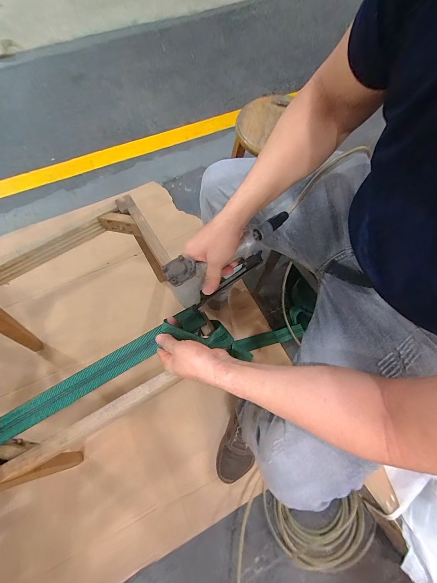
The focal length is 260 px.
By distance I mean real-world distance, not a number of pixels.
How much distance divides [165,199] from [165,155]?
26.7 centimetres

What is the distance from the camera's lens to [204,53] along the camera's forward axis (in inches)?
60.69

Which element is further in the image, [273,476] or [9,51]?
[9,51]

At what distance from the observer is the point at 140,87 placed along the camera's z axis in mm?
1460

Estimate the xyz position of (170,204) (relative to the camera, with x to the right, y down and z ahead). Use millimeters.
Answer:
(-217, -392, 1174)

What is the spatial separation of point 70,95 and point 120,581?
200.5 centimetres

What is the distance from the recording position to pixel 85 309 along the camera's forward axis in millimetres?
957

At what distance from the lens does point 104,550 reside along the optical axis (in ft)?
2.312

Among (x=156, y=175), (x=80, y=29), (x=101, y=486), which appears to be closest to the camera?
(x=101, y=486)

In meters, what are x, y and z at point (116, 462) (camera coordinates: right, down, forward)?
(-0.312, 0.524, 0.798)

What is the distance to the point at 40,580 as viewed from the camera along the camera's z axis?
675 mm

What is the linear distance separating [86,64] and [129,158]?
0.775m

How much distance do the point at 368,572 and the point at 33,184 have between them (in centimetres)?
184.9

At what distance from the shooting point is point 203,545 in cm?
72.1

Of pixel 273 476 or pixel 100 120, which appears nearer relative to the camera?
pixel 273 476

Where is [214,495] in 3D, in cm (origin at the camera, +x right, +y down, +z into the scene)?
(-1.2, 59.5, 75.8)

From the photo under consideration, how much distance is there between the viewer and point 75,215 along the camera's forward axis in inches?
44.32

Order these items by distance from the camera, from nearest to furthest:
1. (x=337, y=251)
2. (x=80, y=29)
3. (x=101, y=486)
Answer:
(x=337, y=251) → (x=101, y=486) → (x=80, y=29)

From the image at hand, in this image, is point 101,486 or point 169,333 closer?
point 169,333

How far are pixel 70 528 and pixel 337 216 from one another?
1.044 meters

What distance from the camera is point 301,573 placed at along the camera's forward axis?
2.348 ft

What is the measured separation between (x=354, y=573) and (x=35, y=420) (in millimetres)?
920

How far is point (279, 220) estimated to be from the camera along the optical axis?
0.487 m
